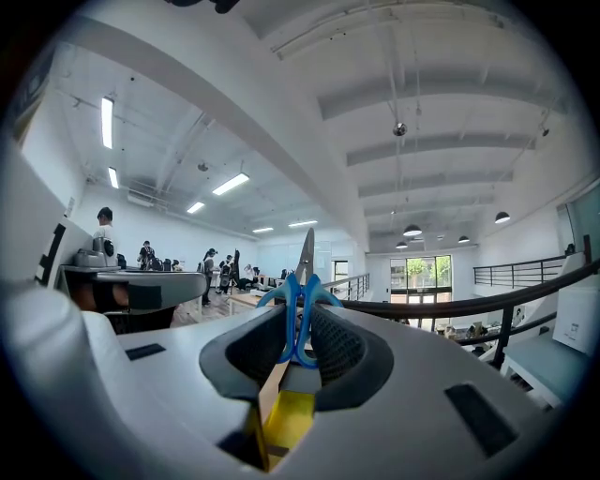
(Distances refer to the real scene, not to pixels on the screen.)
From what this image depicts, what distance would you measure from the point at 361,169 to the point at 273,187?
2788mm

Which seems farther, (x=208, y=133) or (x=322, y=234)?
(x=322, y=234)

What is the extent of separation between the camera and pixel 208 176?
380.0 cm

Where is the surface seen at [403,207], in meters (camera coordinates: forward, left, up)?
(4.773, -4.071, 1.165)

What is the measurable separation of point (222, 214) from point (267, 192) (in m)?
2.767

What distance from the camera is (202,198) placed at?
5054 mm

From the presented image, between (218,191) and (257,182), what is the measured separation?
60.27 inches

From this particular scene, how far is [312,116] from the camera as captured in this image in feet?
5.732

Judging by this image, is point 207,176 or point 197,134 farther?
point 207,176

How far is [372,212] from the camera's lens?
5.433m

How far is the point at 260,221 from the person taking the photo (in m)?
7.008

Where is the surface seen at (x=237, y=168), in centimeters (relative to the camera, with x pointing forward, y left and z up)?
(356.2, 173.3, 193.7)

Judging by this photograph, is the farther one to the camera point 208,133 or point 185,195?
point 185,195

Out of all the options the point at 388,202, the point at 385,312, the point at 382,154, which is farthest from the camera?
the point at 388,202

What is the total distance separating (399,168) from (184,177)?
6.473 metres

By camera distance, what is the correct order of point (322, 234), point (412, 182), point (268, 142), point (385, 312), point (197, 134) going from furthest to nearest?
point (322, 234)
point (412, 182)
point (197, 134)
point (268, 142)
point (385, 312)

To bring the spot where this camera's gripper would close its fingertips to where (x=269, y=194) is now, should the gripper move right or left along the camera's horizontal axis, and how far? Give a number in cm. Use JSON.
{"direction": "left", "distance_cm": 110.6}

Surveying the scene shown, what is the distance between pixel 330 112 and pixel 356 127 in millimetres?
722

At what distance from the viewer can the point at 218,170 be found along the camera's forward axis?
3.557 meters

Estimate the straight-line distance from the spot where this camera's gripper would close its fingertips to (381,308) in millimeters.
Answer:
754

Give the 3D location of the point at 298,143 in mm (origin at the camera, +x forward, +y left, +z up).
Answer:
(1370, 11, 1010)

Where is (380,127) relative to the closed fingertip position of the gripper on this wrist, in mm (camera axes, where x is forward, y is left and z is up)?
(2092, -1621, 2249)

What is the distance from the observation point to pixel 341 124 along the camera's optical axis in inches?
89.34

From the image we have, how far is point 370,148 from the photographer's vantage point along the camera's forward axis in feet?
9.182

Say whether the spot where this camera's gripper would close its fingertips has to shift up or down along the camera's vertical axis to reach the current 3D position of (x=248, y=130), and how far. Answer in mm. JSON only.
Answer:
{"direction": "up", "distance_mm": 880}

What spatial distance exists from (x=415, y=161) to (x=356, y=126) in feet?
6.420

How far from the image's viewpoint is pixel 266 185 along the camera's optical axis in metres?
4.472
